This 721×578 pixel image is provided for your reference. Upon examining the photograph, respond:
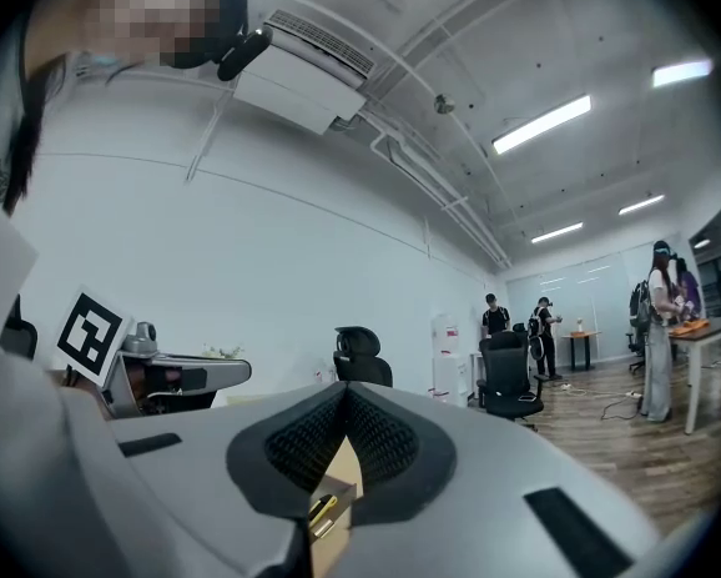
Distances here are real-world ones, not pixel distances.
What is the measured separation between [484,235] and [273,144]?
3548 millimetres

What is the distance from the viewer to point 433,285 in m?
2.355

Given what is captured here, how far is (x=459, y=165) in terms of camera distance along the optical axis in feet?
8.680

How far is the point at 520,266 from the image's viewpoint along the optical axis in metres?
4.113

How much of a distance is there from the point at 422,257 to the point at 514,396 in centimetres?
184.1

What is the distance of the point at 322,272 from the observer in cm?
134.8

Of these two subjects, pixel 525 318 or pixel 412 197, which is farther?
pixel 525 318

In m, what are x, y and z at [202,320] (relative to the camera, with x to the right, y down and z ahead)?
(-0.833, 0.166, 0.802)

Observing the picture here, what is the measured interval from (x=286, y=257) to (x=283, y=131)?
1.315m

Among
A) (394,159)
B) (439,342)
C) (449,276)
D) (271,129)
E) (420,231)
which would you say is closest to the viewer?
(271,129)

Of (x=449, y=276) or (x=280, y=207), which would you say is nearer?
(x=280, y=207)

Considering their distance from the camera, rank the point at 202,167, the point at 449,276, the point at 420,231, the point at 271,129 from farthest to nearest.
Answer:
the point at 449,276 → the point at 420,231 → the point at 271,129 → the point at 202,167

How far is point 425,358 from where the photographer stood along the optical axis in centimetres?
194.8

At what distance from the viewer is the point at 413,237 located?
2.292m

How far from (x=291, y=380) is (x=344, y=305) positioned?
65.1 cm

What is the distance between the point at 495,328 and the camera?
307.6 cm

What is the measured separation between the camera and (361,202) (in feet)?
5.912

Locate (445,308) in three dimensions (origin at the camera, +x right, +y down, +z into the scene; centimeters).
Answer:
(117.6, 27.2, 245.8)

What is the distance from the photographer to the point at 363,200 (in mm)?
1835

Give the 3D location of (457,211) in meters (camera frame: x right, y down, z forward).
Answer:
(1.382, -1.098, 2.415)

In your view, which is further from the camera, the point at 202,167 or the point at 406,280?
the point at 406,280

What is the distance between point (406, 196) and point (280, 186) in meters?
1.790

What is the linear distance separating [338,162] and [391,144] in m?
0.573
